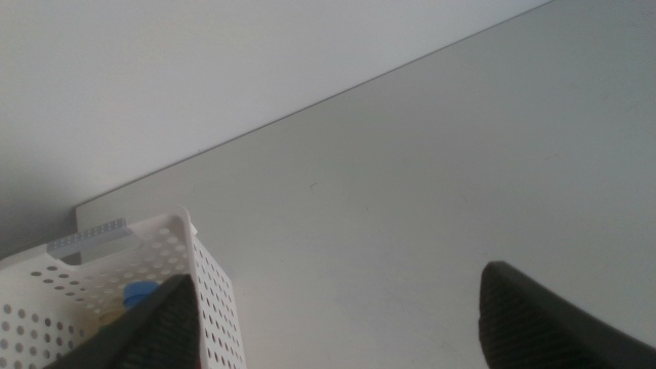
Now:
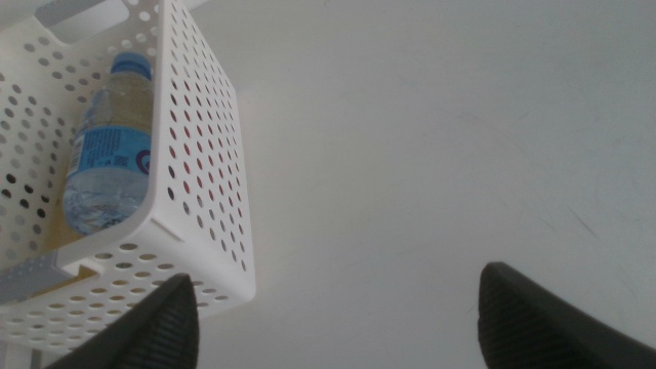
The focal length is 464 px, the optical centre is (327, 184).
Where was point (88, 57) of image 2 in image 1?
[94, 274]
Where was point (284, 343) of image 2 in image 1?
out of view
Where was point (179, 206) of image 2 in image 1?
out of view
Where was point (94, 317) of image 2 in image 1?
out of view
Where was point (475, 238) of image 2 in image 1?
out of view
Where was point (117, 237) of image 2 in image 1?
out of view
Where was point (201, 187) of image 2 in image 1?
out of view
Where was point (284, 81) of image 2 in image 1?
[279, 276]
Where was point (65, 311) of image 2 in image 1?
out of view
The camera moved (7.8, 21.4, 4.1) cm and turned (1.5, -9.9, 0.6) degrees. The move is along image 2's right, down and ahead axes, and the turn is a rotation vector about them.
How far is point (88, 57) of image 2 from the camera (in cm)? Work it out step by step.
Match in image 1: (94, 274)
Lens distortion: small
Without the rotation = (94, 274) rotated by (-1.5, 9.9, -0.6) degrees = (187, 282)
Disparity in y = 282 − 57 = 225 px
Pixels from centre = 282 − 184 = 98 px
Depth = (focal length × move down − pixels from centre × move ahead) / disparity = (464 × 21.4 − 98 × 4.1) / 225 = (9929.6 − 401.8) / 225 = 9527.8 / 225 = 42.3 cm
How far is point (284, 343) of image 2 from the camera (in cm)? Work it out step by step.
Match in image 1: out of view, so can't triangulate
Estimated depth ≈ 30.2 cm
